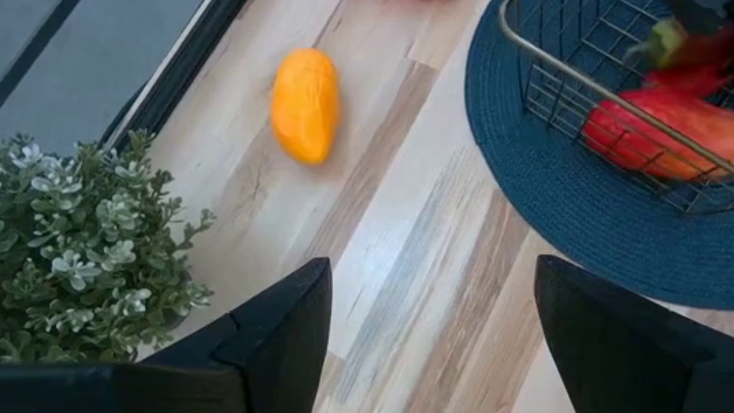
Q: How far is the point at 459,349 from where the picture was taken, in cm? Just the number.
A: 35.0
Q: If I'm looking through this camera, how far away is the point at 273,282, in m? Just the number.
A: 0.392
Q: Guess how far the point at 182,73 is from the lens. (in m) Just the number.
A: 0.457
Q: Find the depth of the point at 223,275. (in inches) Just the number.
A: 15.8
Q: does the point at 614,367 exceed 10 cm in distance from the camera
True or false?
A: false
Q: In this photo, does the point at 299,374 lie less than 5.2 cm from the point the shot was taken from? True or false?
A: false
